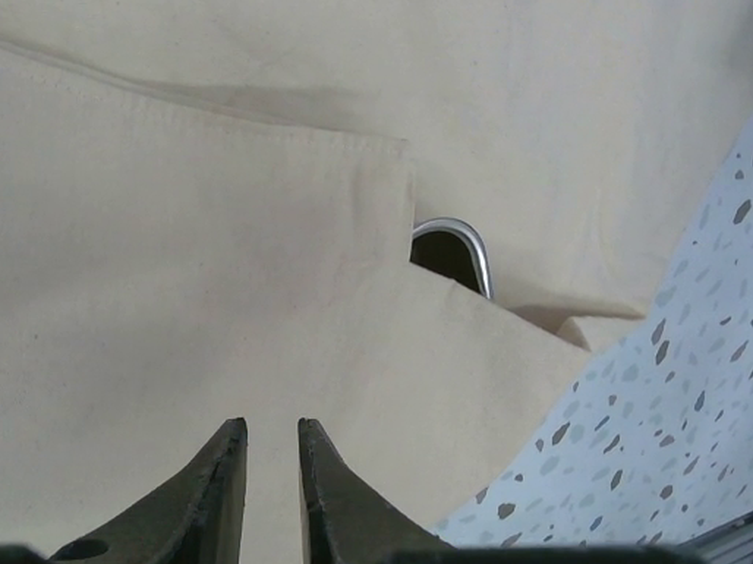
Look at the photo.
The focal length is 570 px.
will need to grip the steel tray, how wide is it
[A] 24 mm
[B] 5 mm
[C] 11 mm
[A] 24 mm
